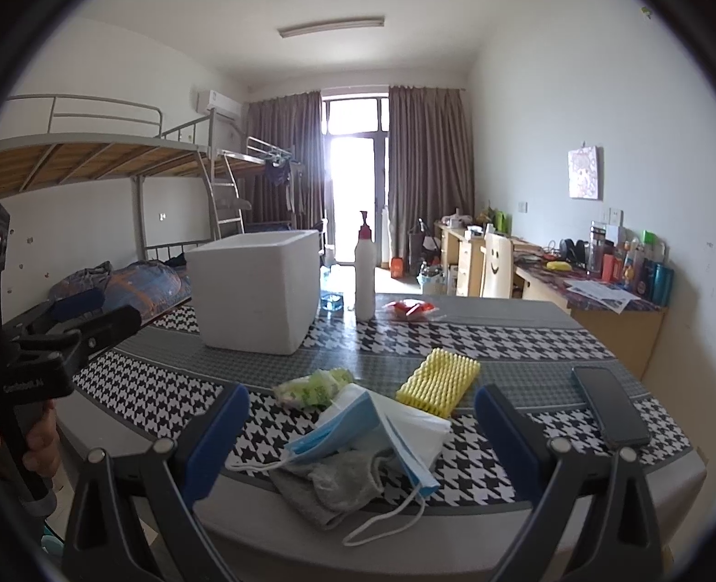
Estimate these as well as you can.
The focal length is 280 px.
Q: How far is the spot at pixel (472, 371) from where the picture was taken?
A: That's 0.32 meters.
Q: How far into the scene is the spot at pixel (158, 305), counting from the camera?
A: Its depth is about 1.21 meters.
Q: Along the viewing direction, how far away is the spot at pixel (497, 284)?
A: The spot at pixel (497, 284) sits about 1.19 meters away.
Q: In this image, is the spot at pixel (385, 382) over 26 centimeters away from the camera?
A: yes
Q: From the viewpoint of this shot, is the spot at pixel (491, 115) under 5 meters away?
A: yes
